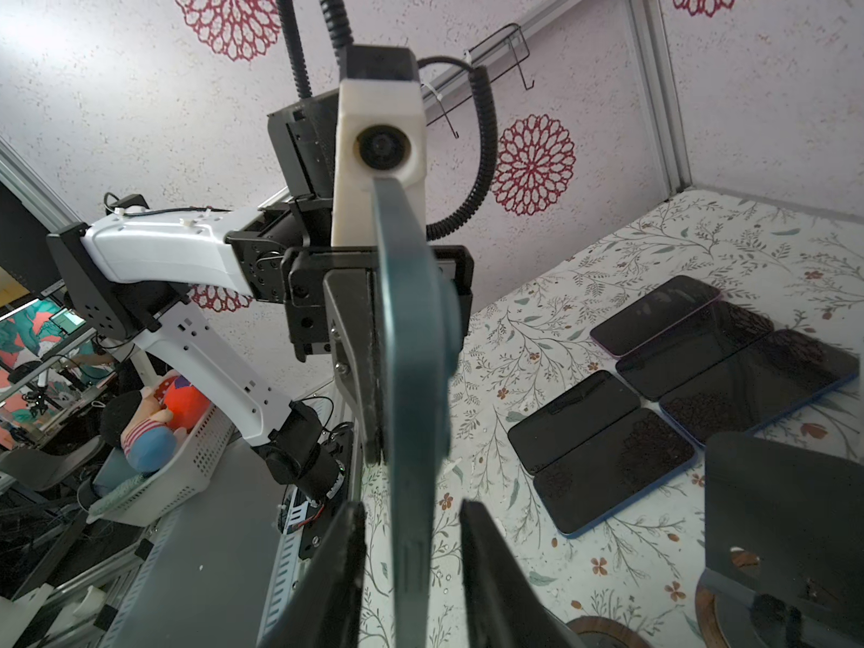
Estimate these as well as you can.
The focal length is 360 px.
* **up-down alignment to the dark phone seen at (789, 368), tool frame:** 10.9 cm down
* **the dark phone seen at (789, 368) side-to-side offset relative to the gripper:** 35.9 cm right
